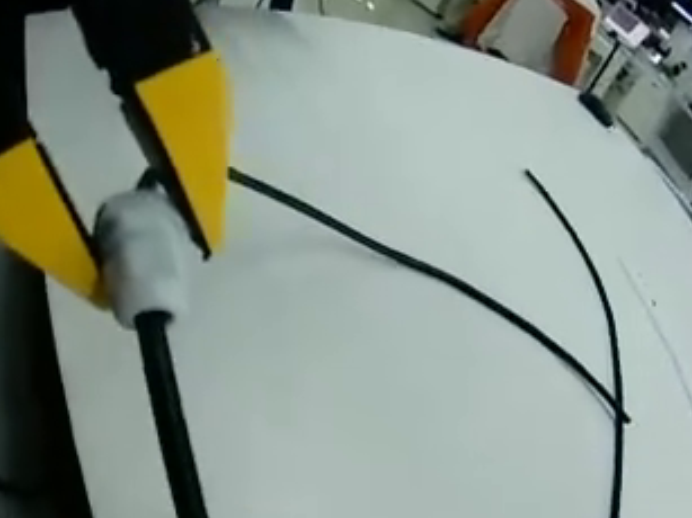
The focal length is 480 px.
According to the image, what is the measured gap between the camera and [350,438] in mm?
229

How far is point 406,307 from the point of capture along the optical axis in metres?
0.30

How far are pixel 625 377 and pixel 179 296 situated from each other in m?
0.41

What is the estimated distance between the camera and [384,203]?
36.4cm

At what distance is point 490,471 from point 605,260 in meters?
0.34

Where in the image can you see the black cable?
(172, 460)

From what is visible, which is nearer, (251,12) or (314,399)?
(314,399)

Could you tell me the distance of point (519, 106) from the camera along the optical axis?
2.255 ft

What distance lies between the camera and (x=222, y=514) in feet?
0.59

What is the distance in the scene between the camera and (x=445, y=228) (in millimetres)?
376

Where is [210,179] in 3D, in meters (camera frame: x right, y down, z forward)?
(-0.031, -0.020, 0.109)

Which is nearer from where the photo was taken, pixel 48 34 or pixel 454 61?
pixel 48 34

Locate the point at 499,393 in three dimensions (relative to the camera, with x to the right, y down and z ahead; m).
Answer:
(0.103, 0.081, 0.291)

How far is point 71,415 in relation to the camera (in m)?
0.18

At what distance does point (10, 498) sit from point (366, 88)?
0.48 meters

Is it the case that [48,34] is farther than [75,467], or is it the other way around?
[48,34]

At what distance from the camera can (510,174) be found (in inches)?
19.67

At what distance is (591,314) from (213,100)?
40.4 centimetres
